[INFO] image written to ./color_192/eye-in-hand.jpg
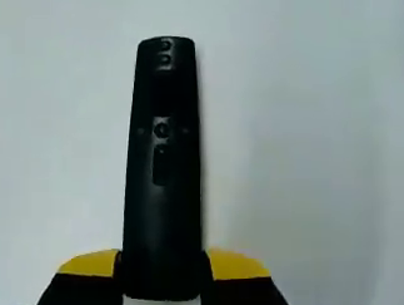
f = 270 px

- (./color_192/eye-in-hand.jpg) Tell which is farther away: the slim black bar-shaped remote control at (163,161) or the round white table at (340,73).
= round white table
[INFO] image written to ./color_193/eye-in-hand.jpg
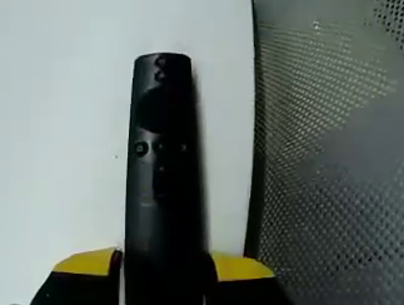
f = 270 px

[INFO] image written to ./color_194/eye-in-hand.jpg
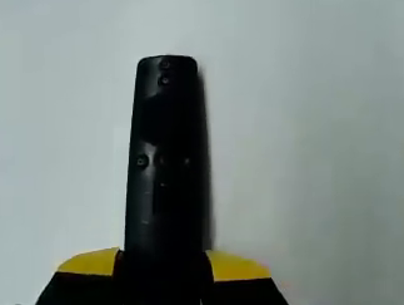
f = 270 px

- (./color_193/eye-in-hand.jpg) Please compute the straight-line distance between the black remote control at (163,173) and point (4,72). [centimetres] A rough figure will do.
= 16
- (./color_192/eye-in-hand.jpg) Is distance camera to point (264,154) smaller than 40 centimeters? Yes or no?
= Yes.
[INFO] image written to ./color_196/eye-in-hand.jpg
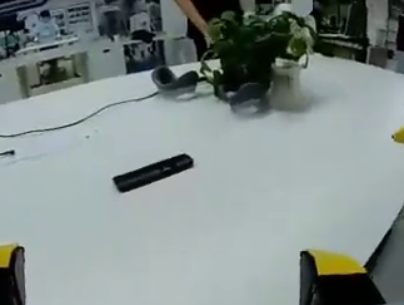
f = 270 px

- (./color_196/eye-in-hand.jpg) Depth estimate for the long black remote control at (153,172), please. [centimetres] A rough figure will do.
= 46
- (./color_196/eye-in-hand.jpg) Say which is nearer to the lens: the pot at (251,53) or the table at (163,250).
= table
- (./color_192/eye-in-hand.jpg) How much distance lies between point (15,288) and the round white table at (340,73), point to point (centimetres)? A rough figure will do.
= 27
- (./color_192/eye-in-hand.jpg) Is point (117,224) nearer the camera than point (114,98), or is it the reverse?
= point (117,224)
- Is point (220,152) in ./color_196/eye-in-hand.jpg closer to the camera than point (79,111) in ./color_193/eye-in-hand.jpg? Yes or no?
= No.
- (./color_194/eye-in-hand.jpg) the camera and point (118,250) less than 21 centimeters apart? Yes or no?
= Yes.
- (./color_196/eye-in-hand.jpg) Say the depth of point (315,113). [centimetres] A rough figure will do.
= 69
